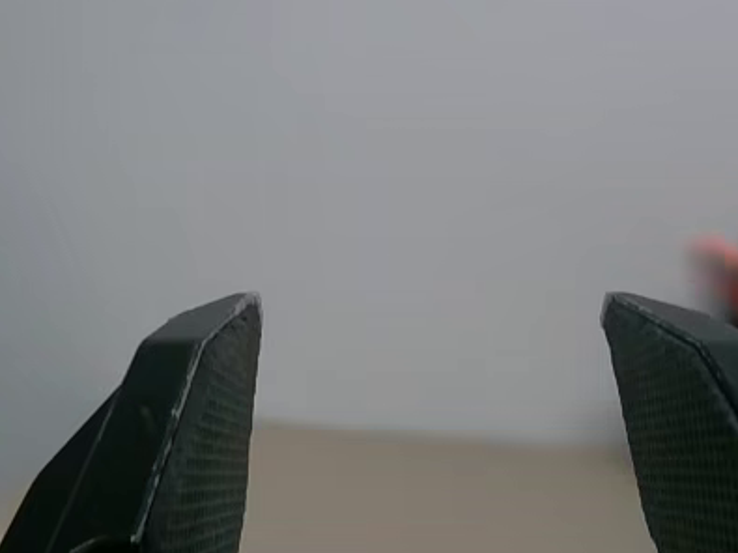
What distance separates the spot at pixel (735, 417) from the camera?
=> 3in
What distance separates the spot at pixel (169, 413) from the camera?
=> 3in
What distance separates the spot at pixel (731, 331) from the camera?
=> 3in
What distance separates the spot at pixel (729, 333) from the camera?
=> 3in
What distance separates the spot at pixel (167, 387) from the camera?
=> 3in
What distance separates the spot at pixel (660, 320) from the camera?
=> 3in
